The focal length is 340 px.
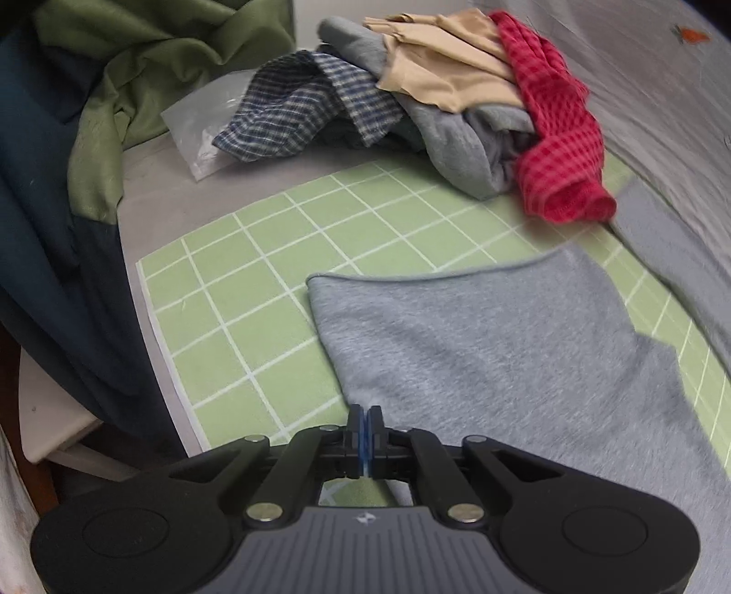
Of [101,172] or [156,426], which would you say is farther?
[156,426]

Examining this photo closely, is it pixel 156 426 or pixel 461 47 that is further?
pixel 156 426

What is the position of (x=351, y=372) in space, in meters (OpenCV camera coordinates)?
(-0.008, 0.024, 0.187)

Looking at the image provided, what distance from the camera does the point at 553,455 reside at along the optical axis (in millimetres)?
169

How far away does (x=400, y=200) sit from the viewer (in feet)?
0.901

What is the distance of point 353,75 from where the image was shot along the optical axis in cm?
24.0

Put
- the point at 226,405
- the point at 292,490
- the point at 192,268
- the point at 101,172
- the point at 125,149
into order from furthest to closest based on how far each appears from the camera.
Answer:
the point at 125,149, the point at 101,172, the point at 192,268, the point at 226,405, the point at 292,490

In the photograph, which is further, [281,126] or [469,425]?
[281,126]

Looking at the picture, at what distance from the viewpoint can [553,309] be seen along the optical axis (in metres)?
0.226

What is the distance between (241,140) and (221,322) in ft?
0.587

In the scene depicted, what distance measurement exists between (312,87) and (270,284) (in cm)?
18.8

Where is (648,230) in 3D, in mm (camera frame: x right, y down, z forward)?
(355, -123, 309)

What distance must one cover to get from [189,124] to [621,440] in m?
0.480

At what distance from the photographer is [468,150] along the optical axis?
25.8 cm

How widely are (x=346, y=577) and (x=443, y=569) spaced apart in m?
0.016

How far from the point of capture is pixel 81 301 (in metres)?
0.316

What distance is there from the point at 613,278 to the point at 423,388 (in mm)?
220

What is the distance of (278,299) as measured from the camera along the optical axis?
0.214 metres

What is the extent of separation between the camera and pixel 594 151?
10.46 inches

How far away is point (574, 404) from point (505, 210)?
0.184m

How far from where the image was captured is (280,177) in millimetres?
285

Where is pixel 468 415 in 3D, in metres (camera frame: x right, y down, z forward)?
(0.056, 0.048, 0.180)

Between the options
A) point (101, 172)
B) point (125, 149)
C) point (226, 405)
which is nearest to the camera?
point (226, 405)
